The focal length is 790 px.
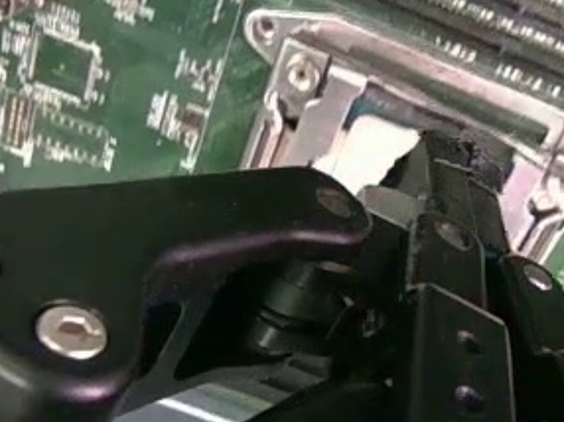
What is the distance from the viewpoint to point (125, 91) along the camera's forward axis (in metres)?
0.207

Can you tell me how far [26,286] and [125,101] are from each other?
139mm

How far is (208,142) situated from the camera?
209 mm

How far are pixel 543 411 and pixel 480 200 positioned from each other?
50 millimetres

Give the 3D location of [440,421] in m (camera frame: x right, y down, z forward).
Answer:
(0.016, 0.021, 0.075)

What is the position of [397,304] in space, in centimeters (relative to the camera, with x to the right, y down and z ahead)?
(1.5, 1.2, 10.1)

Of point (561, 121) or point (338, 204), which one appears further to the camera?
point (561, 121)

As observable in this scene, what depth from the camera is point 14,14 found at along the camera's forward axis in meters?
0.203

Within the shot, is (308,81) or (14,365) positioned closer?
(14,365)

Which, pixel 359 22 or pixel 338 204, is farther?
pixel 359 22

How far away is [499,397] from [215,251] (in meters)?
0.036

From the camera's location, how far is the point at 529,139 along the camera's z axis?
18.6cm

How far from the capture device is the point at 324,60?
18.5 cm

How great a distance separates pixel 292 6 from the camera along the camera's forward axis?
7.36 inches

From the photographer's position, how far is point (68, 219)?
3.36 inches

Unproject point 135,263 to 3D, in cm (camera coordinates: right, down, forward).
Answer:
(-1.5, 0.5, 8.3)

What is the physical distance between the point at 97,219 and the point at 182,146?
125mm

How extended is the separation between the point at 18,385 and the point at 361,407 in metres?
0.035

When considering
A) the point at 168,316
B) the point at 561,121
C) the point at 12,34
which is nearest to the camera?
the point at 168,316

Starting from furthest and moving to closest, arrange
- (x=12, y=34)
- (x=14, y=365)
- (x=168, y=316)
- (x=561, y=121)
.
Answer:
(x=12, y=34)
(x=561, y=121)
(x=168, y=316)
(x=14, y=365)

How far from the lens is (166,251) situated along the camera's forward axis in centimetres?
8.7

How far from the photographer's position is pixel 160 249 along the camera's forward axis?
0.285 ft

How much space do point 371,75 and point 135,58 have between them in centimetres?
6.0
